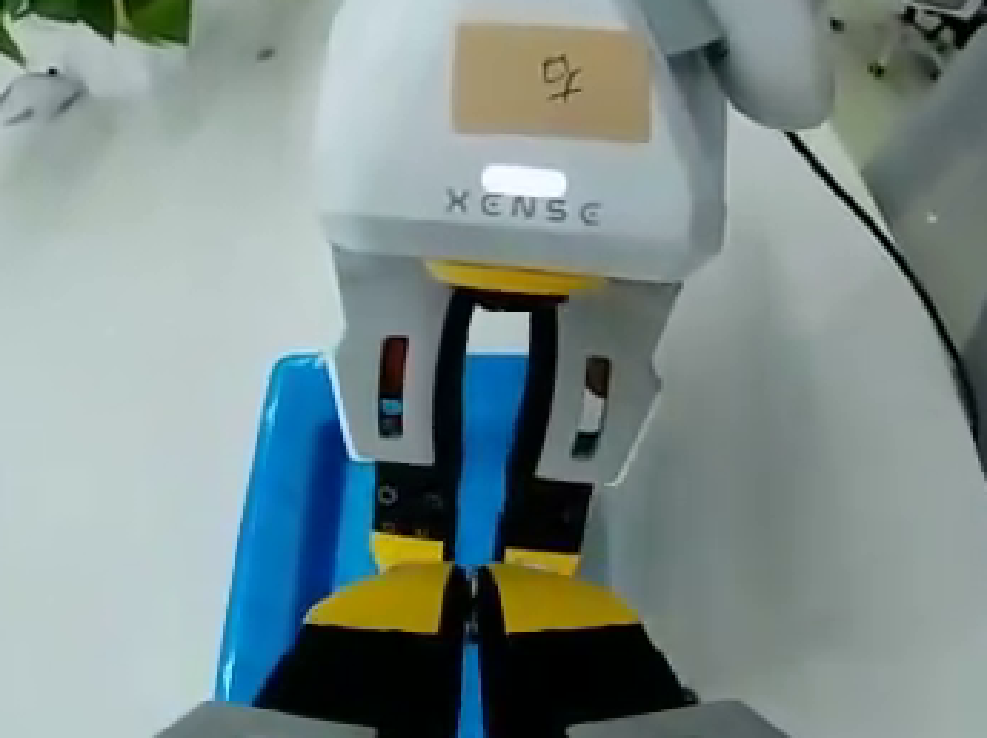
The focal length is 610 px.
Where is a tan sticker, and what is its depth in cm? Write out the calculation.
Position in the image: (527, 81)
Edge pixels: (452, 76), (650, 87)
Size in pixels = sqrt((650 - 452)^2 + (87 - 76)^2) = 198 px
Real size ≈ 2.6 cm
Distance from the camera = focal length * real size / size in pixels = 610 * 2.6 / 198 = 8.0 cm
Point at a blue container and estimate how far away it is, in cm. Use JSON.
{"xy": [304, 533], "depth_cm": 24.6}
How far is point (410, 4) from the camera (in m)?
0.081
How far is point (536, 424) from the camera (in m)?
0.156
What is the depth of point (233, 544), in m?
0.252
